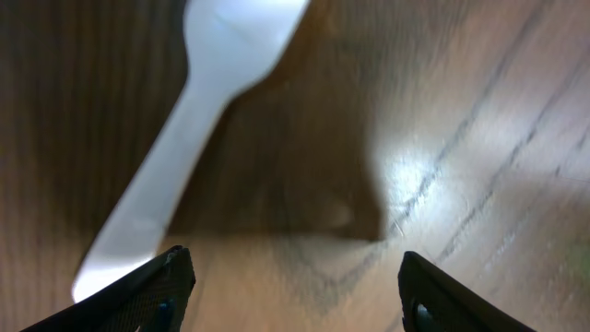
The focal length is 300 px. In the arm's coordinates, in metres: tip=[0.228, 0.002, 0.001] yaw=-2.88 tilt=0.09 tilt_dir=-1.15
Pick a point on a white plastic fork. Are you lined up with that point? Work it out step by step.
White plastic fork: pixel (238, 30)
Where the gripper would land: (292, 245)
Offset right in the picture ≈ -0.015 m
Offset up in the picture ≈ 0.072 m
Picture right, in the arm's axes = (cos(yaw), sin(yaw)) = (cos(-2.88), sin(-2.88)) = (-0.966, -0.259)
Picture up, in the arm's axes = (-sin(yaw), cos(yaw)) = (0.259, -0.966)
Move = offset right × picture right + offset up × picture up = -0.015 × (-0.966, -0.259) + 0.072 × (0.259, -0.966) = (0.033, -0.066) m
Target = tip + move = (0.228, 0.002) + (0.033, -0.066) = (0.261, -0.064) m
Distance to move = √(0.033² + (-0.066)²) = 0.074 m
Lined up (within 0.02 m)? 0.074 ≥ 0.02, so no
